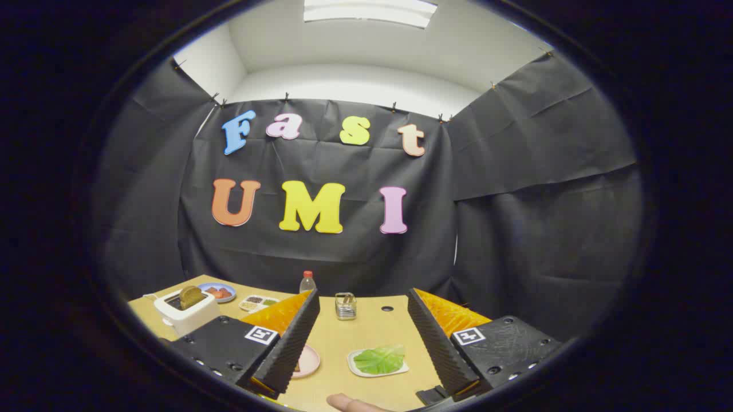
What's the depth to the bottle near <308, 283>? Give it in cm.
Around 57.9 cm
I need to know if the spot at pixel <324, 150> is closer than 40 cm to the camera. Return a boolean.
False
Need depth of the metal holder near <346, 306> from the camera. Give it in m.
Around 0.598 m
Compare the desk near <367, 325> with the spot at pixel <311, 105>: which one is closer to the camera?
The desk near <367, 325>
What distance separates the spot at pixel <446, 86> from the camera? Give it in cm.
Around 170.9 cm
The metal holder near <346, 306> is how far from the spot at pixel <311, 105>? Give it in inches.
Around 54.4 in
